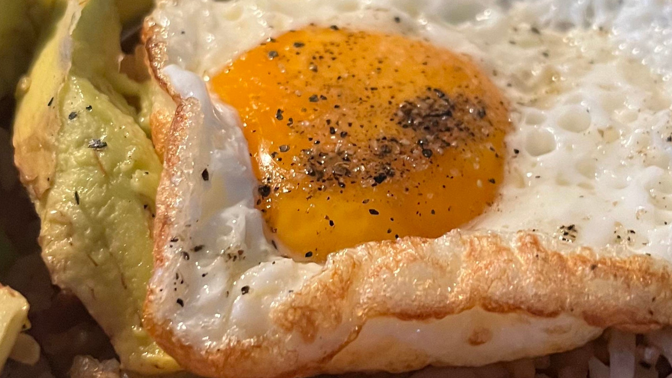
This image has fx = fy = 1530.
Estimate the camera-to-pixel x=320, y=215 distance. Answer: approximately 240 mm
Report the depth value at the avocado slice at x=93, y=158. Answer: approximately 235 mm
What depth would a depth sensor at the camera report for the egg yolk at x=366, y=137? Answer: approximately 251 mm
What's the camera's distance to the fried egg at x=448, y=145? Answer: approximately 249 mm
